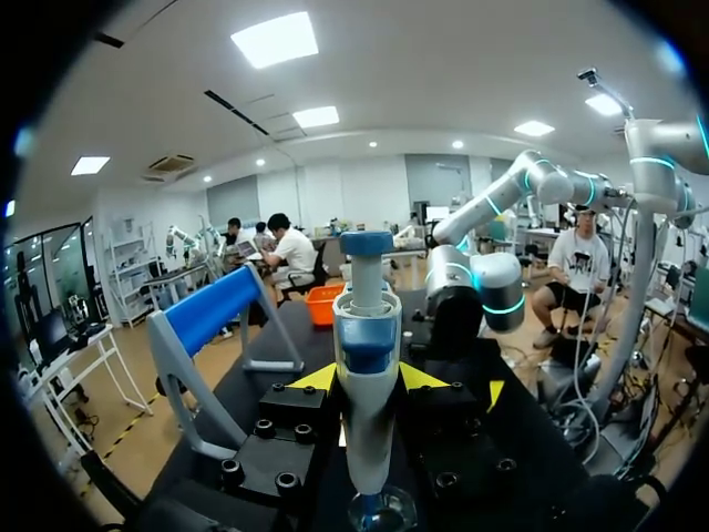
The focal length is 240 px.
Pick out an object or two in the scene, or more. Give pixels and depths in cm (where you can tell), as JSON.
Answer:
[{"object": "pipette", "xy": [366, 345], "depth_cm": 7.7}, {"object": "beaker", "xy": [382, 513]}]

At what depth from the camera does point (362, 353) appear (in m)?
0.08

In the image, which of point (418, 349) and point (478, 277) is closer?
point (418, 349)

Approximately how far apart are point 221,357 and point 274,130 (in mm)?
3231

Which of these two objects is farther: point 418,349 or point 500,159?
point 500,159

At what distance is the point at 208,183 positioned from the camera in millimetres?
4685

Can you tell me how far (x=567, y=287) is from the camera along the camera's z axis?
134.2 cm

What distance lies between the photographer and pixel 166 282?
6.975 ft

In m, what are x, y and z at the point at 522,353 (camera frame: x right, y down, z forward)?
(1.281, 0.619, 1.552)

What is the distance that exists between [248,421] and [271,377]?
0.15 meters

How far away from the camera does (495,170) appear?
520.1 centimetres

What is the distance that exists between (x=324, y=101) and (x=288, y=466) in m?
3.26

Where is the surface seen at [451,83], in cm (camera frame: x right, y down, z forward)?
(100.1, -227.7, 192.3)

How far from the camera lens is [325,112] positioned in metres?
2.57

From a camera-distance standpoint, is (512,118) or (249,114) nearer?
(249,114)

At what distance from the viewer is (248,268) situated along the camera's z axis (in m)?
0.45

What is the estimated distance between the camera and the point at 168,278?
219.6cm

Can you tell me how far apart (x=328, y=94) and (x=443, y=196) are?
402.8 cm
